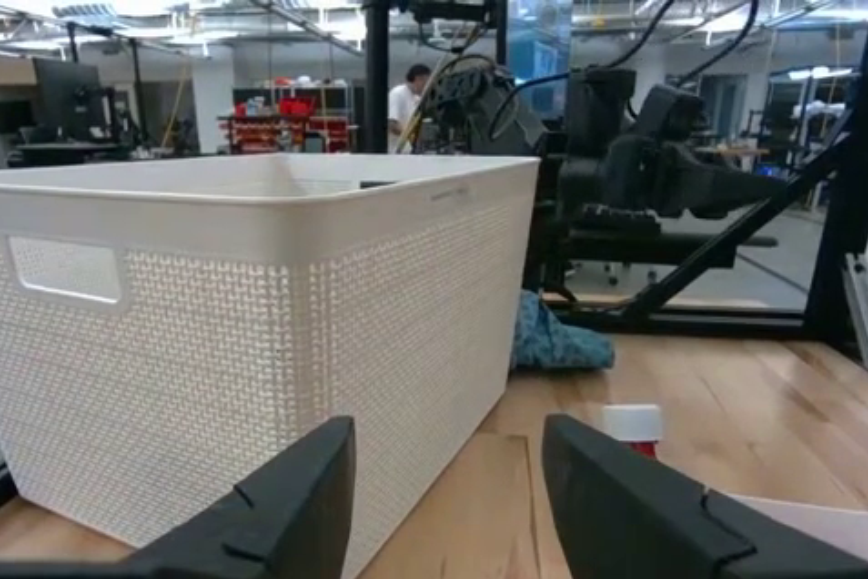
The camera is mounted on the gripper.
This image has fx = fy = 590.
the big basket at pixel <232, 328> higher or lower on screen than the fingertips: Higher.
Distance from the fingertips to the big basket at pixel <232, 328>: 16.1 centimeters.
